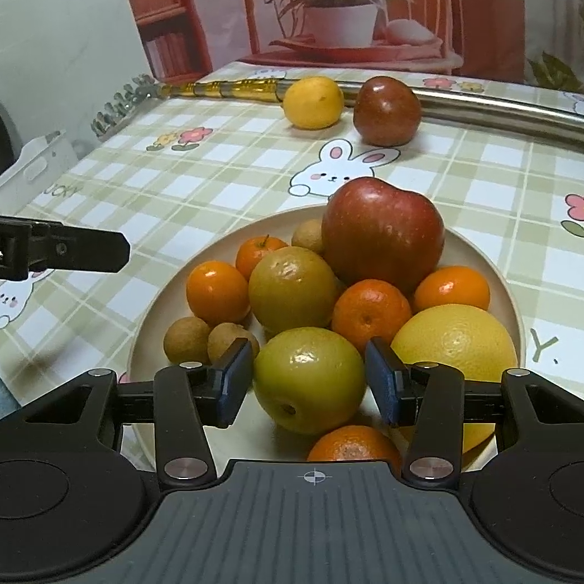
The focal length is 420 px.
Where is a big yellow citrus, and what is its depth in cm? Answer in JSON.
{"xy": [455, 344], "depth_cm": 14.3}
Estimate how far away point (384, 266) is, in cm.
20.3
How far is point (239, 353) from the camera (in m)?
0.121
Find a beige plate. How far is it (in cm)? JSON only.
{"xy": [496, 293], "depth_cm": 19.4}
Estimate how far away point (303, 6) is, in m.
0.698
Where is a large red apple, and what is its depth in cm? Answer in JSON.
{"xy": [382, 235], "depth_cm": 20.0}
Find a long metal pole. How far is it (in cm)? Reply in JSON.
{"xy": [580, 127], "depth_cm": 30.9}
